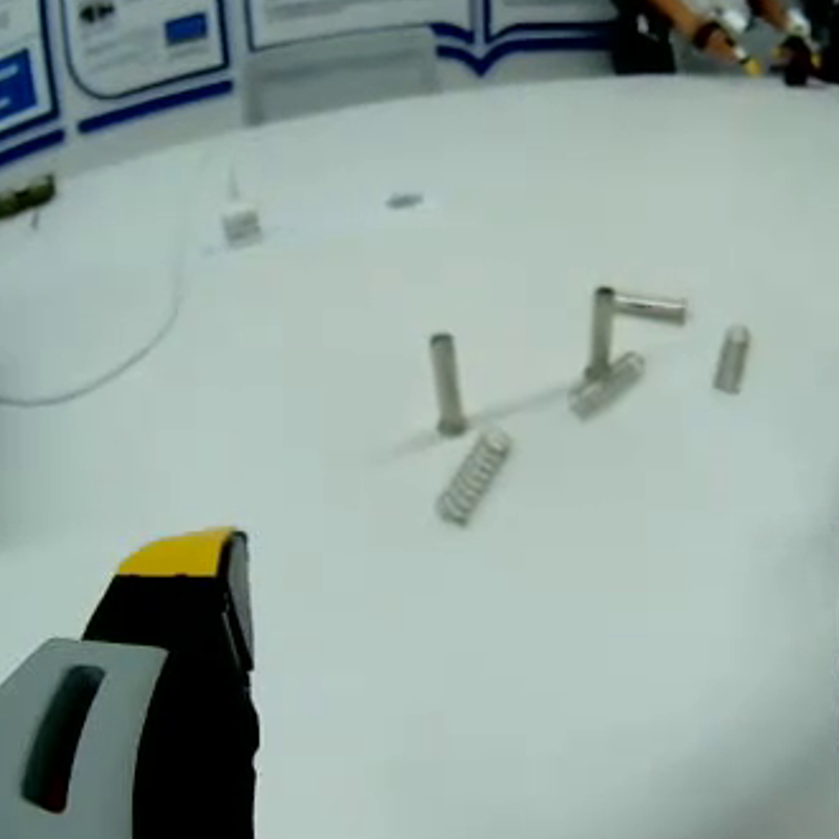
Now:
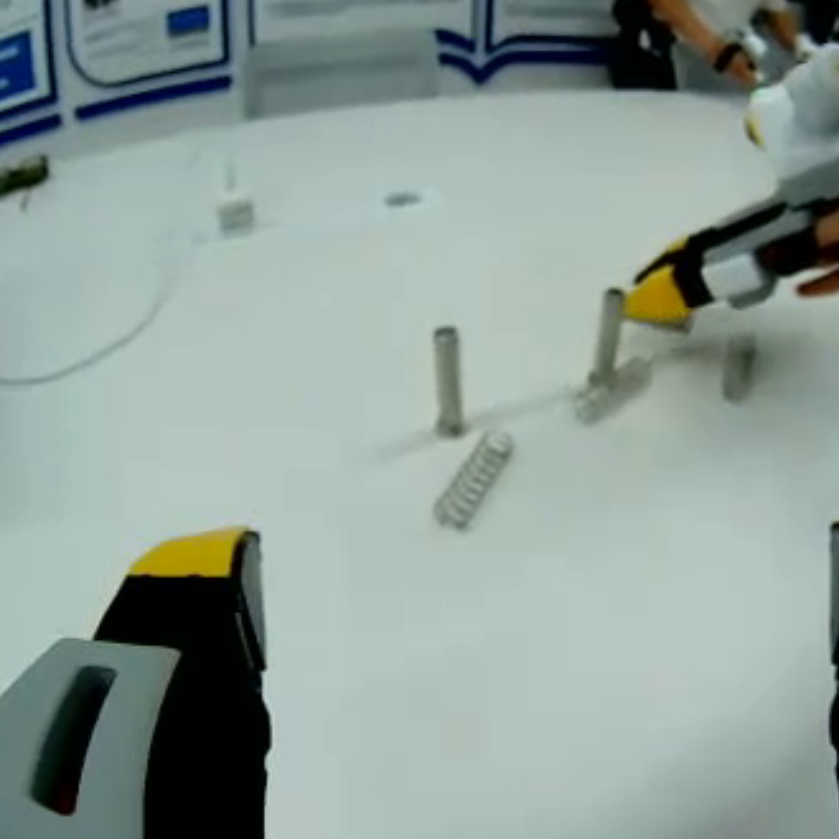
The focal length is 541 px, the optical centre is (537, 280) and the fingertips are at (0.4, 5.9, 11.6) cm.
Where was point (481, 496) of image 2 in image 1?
[481, 493]
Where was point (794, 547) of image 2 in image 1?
[786, 537]
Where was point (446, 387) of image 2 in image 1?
[444, 390]
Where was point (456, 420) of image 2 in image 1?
[456, 420]
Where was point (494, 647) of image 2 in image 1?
[494, 637]
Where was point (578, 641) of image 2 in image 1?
[574, 631]
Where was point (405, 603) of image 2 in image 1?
[410, 598]
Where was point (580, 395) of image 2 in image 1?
[576, 391]
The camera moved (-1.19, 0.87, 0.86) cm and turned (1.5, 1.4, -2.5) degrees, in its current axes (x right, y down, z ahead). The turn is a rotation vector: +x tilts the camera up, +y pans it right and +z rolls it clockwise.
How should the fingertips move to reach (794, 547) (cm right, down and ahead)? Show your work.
Same point in image 1: (786, 537)
Lens distortion: too large to triangulate
Estimated depth ≈ 20.0 cm
Right of the camera ≈ 11.4 cm
Down from the camera ≈ 11.9 cm
Offset = (right, down, depth) - fingertips = (11.4, 11.9, 20.0) - (0.4, 5.9, 11.6) = (11.0, 6.0, 8.4) cm
Between the fingers? no
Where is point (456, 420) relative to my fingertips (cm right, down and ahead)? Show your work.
Same point in image 1: (456, 420)
Lens distortion: small
Corrected for the turn = (456, 420) rotated by (-1.5, -1.4, 2.5) degrees = (435, 432)
Parallax in x = 435 - 456 = -21 px
Pixels from centre = 435 - 537 = -102 px
Depth = (focal length · move right - pixels from centre · move ahead) / parallax = (541 · (-1.19) - (-102) · 0.86) / (-21) = (-643.79 - (-87.72)) / (-21) = -556.07 / (-21) = 26.5 cm
Right of the camera ≈ -4.1 cm
Down from the camera ≈ 7.1 cm
Offset = (right, down, depth) - fingertips = (-4.1, 7.1, 26.5) - (0.4, 5.9, 11.6) = (-4.5, 1.2, 14.9) cm
Between the fingers? no
